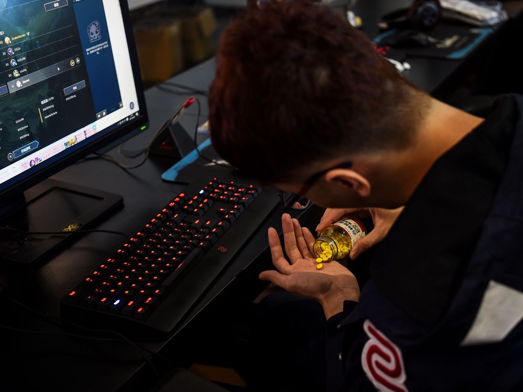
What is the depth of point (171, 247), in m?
0.896
